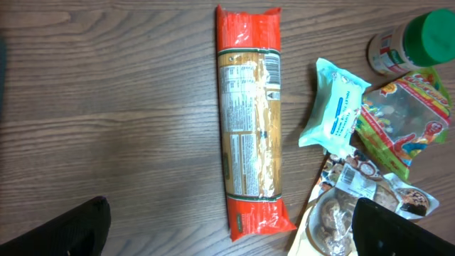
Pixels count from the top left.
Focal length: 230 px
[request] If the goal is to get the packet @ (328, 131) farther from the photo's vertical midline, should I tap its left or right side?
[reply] left
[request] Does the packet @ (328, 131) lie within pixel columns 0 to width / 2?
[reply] no
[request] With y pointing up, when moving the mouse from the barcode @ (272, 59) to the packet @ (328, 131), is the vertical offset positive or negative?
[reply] negative
